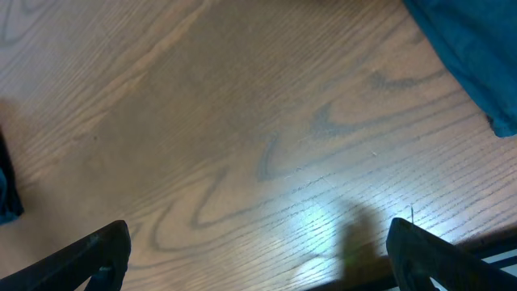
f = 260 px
From the fingertips, the distance to the garment seen at (469, 27) comes to 28 cm.
